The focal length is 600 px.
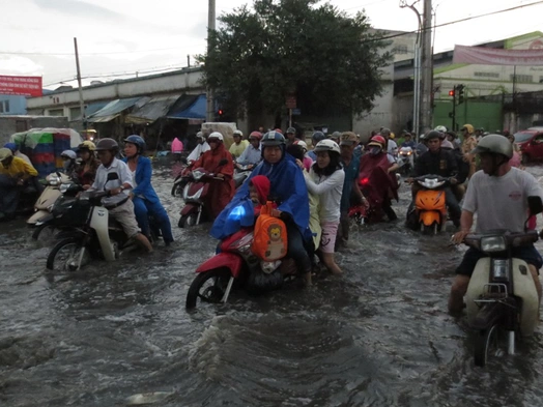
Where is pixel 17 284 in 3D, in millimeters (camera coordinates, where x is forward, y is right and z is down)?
(6604, -2842, 903)

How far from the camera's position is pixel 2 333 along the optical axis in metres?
4.93

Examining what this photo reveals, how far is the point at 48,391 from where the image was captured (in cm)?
382

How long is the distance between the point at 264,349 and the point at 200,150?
979 cm

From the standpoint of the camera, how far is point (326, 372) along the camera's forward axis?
13.7 ft

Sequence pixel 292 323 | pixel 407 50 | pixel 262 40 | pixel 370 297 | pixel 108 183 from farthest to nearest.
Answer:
pixel 407 50 → pixel 262 40 → pixel 108 183 → pixel 370 297 → pixel 292 323

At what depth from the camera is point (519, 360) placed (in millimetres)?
4286

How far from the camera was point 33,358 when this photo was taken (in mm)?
4368

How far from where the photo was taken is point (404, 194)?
1543cm

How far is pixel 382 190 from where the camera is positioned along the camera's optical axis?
10465 millimetres

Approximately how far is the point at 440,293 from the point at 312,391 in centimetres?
279

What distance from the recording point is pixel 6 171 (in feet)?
34.6

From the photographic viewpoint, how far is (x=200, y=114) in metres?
33.2

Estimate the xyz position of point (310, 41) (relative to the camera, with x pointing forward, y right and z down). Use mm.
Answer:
(27473, 1788, -7447)

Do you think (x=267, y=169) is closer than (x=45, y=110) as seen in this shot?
Yes

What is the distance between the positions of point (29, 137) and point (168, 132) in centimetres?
2306

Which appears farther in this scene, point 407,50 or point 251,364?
point 407,50

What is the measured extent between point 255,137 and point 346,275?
249 inches

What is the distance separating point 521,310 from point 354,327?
1.42 meters

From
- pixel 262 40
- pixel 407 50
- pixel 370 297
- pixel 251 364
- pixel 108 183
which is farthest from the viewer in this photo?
pixel 407 50

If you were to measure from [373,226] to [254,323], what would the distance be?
18.4ft

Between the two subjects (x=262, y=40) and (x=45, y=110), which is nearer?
(x=262, y=40)

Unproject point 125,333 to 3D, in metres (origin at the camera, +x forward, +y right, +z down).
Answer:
(4.93, -1.21, 1.09)
